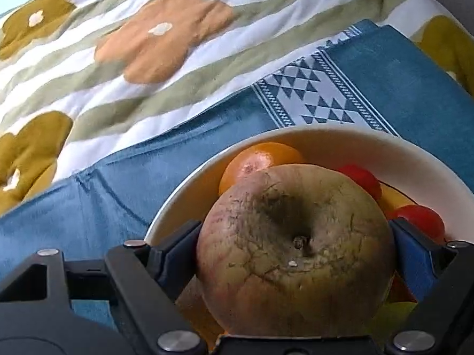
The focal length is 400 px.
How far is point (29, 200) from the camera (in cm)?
28.9
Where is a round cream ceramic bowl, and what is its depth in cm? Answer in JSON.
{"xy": [399, 165], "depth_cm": 24.6}
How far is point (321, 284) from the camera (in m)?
0.111
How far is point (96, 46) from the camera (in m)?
0.752
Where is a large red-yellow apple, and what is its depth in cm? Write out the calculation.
Location: (296, 251)
Edges: (197, 249), (394, 251)
Size in the image = √((394 - 197)² + (251 - 249)²) = 197 px
Real size ≈ 6.4 cm
Depth = focal length · real size / size in the image = 400 · 6.4 / 197 = 13.0 cm
